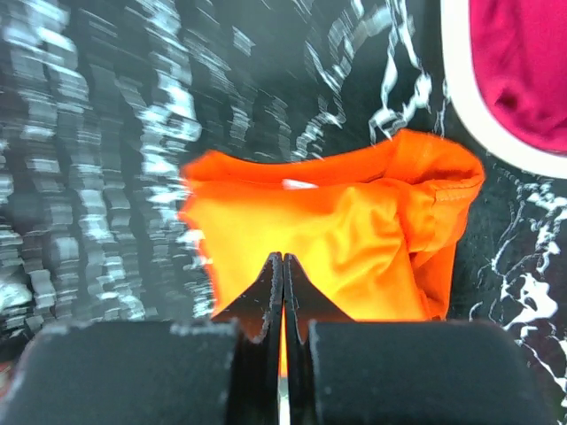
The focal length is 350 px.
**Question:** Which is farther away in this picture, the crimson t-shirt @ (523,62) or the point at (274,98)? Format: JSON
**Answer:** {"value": "point at (274,98)"}

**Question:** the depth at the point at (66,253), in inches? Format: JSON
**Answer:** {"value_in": 16.9}

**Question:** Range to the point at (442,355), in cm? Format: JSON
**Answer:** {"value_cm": 3.1}

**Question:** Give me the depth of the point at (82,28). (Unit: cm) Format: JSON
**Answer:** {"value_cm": 35.3}

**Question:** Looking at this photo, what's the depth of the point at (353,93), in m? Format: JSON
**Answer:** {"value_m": 0.289}

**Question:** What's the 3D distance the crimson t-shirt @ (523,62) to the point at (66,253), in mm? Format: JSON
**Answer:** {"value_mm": 502}

